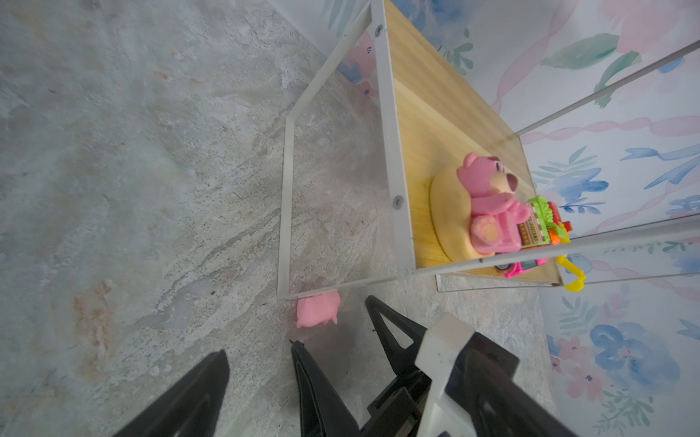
required lateral move for the smooth pink toy @ (x=317, y=308):
left
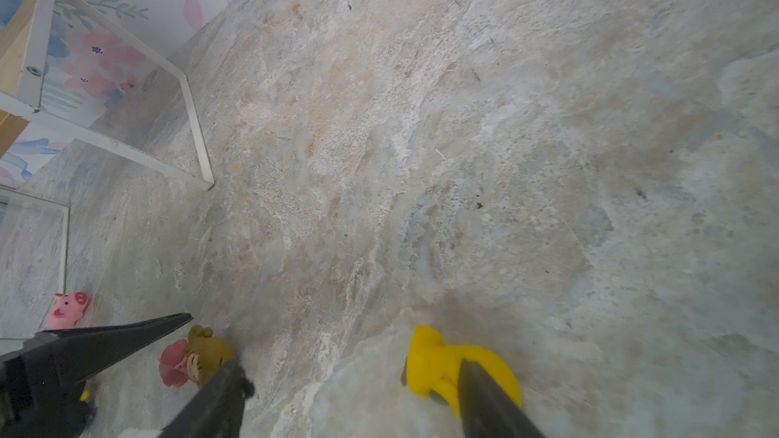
required lateral move for the pink pig:
left
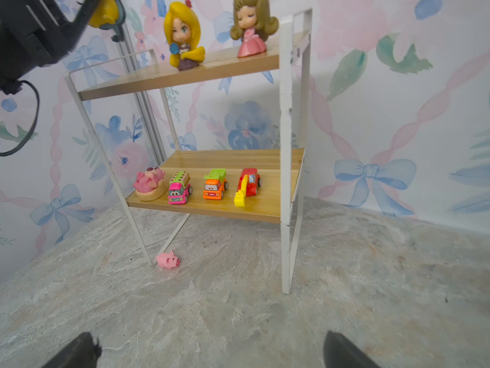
required lateral move for the red car:
right
